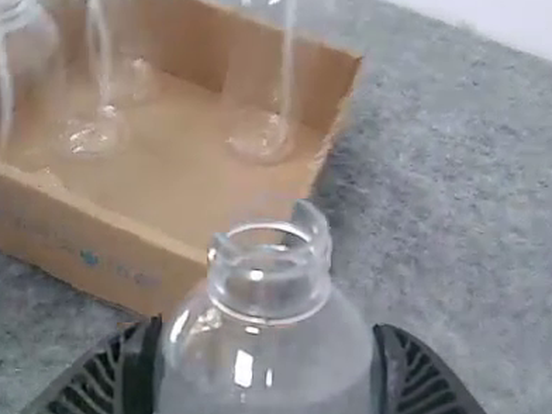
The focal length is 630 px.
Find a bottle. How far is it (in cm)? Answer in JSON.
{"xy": [306, 351], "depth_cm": 11.6}
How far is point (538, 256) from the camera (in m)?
0.322
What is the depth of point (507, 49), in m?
0.458
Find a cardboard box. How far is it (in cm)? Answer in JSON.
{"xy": [126, 234], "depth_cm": 21.5}
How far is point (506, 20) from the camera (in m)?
0.454
